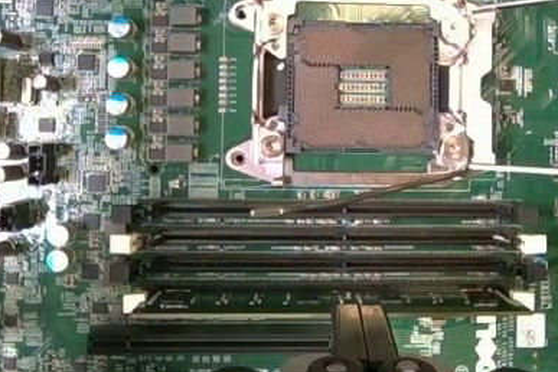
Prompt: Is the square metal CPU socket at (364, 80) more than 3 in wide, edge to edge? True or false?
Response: false

